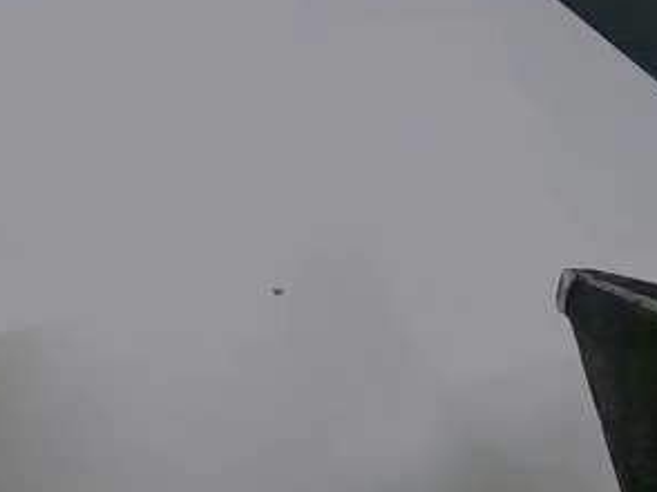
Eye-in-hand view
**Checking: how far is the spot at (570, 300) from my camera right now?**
about 10.8 cm

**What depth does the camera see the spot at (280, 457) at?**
about 12.1 cm

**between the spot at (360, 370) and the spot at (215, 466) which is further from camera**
the spot at (360, 370)

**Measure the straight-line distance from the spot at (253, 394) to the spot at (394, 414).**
about 2.1 cm

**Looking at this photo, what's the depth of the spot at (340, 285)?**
about 15.1 cm

